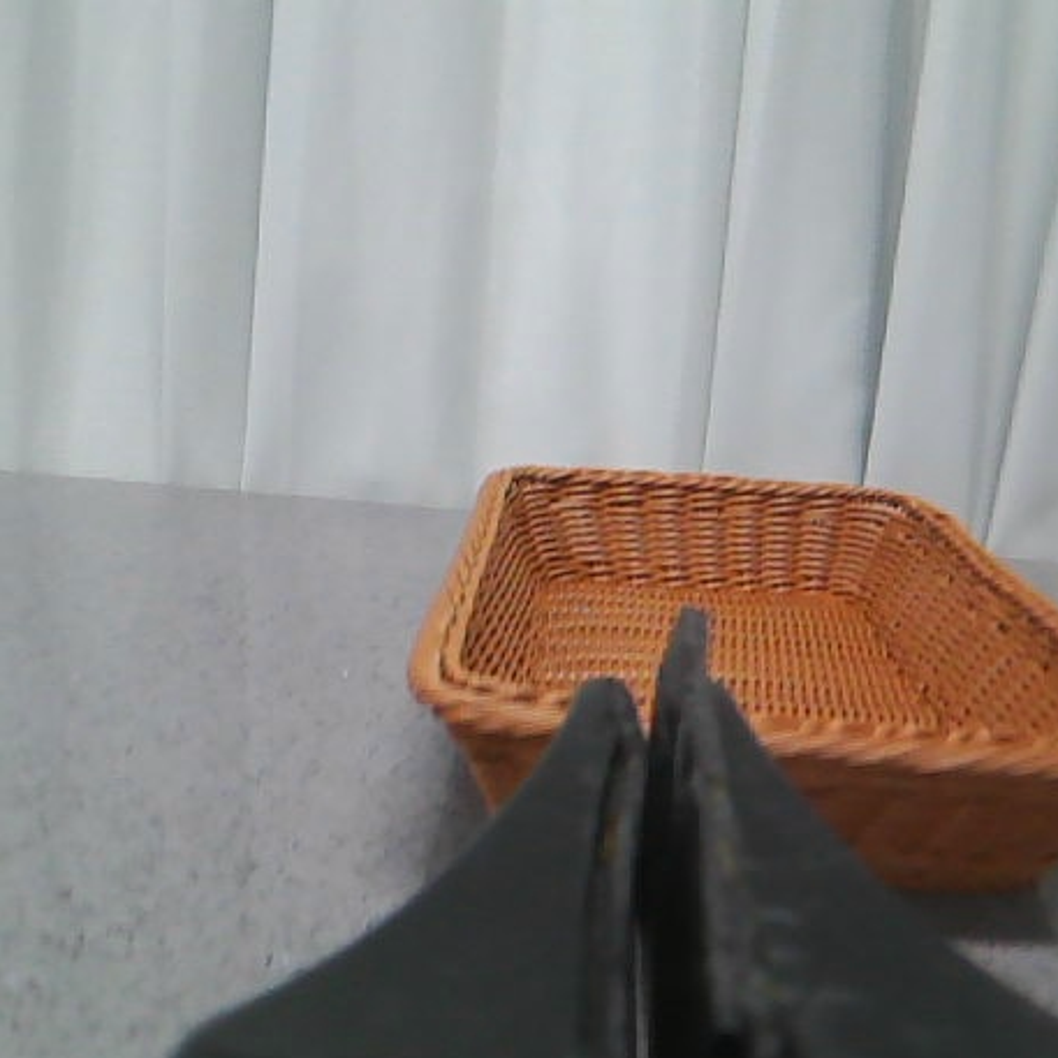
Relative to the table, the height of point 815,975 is 6.0 inches.
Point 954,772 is 2.3 inches above the table.
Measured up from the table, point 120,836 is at 0.0 inches.
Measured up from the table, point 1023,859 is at 0.8 inches.
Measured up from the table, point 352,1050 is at 6.0 inches.
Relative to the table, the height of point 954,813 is 1.6 inches.
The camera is 7.6 inches above the table.
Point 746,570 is 1.0 inches above the table.
